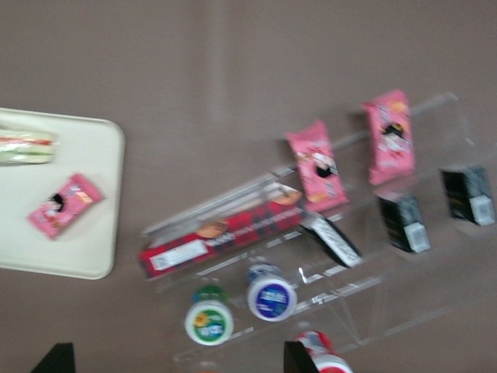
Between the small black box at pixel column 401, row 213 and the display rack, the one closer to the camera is the small black box.
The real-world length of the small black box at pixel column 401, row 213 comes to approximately 3 in.
